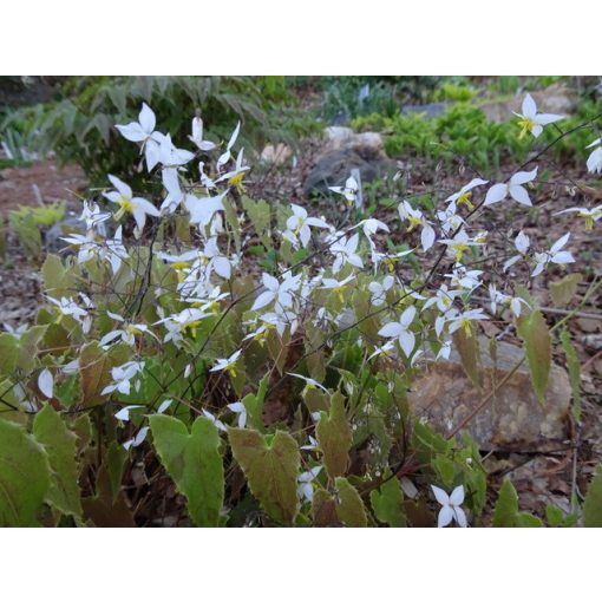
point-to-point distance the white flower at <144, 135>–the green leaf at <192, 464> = 8.2 inches.
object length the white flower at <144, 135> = 1.5 inches.
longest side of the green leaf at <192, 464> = 3.0 inches.
